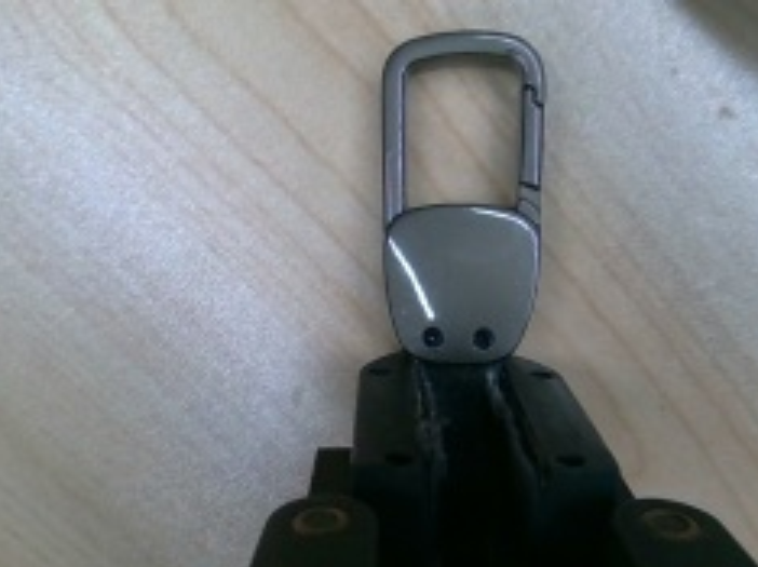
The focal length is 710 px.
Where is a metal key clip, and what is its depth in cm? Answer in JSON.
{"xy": [461, 251], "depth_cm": 8.1}
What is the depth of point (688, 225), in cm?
10.0
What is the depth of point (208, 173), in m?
0.100
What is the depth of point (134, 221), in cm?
10.2
